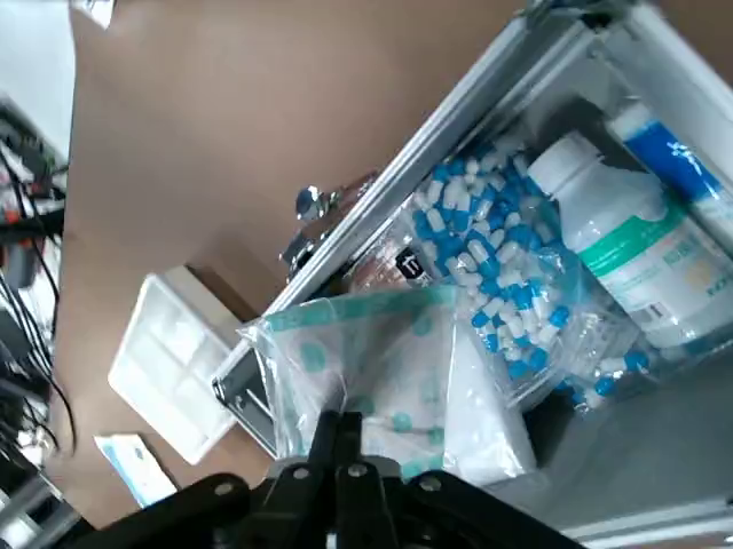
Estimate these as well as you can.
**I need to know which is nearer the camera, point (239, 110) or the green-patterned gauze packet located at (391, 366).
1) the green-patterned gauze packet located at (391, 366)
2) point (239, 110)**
1) the green-patterned gauze packet located at (391, 366)

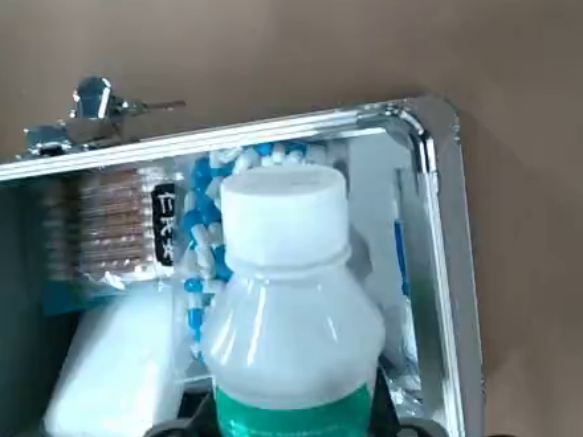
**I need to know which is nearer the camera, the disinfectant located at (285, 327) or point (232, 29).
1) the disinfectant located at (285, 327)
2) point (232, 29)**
1) the disinfectant located at (285, 327)

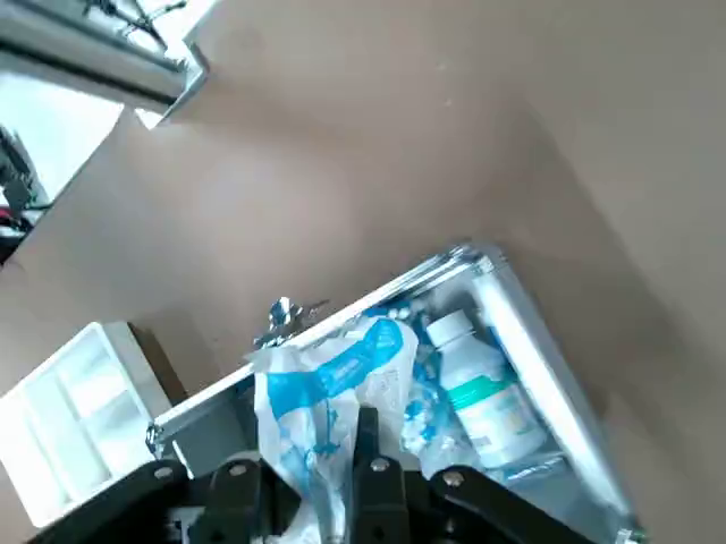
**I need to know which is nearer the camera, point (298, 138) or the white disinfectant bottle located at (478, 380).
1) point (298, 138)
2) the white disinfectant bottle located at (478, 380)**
2) the white disinfectant bottle located at (478, 380)

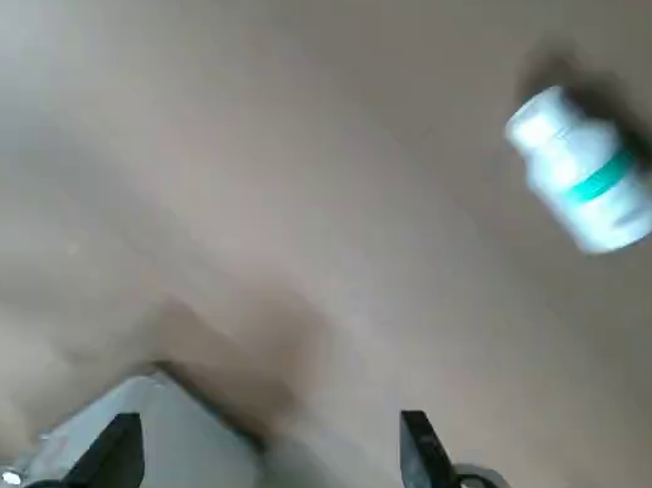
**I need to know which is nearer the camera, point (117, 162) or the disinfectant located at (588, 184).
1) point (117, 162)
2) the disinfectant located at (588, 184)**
2) the disinfectant located at (588, 184)

